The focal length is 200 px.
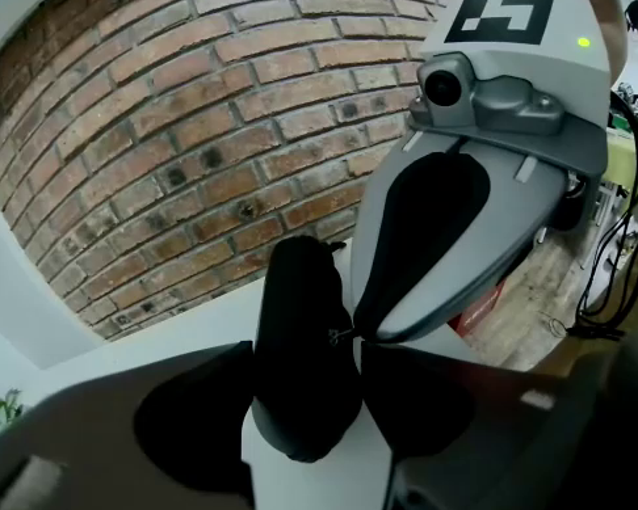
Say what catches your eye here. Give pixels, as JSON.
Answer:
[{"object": "black glasses case", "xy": [301, 299]}]

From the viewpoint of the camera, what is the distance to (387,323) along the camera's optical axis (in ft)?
0.243

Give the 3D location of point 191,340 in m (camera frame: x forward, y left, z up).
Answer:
(0.184, 0.139, -0.095)

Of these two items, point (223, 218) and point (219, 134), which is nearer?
point (219, 134)

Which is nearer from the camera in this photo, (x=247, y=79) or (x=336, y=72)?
(x=247, y=79)

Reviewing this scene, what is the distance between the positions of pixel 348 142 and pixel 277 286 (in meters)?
0.375

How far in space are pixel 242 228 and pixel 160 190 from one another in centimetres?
17.7

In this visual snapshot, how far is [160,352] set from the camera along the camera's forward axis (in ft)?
0.575

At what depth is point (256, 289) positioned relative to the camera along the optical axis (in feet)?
0.738

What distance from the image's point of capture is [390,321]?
2.89 inches

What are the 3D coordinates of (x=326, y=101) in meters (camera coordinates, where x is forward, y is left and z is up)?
(0.326, -0.018, 0.297)

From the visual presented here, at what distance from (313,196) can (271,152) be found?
0.125 metres

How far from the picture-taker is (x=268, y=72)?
10.49 inches

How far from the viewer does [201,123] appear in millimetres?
271

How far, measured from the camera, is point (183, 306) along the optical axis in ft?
1.387

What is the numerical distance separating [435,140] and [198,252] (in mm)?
432

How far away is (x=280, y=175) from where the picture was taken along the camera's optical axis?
0.368 metres

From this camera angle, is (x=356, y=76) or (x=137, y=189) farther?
(x=356, y=76)
